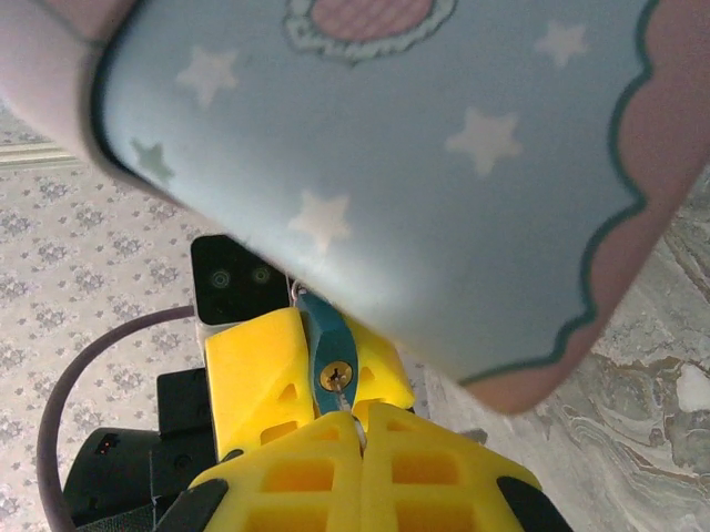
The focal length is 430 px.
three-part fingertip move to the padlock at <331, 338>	Left: 7 millimeters; up: 13 millimeters; forward: 15 millimeters
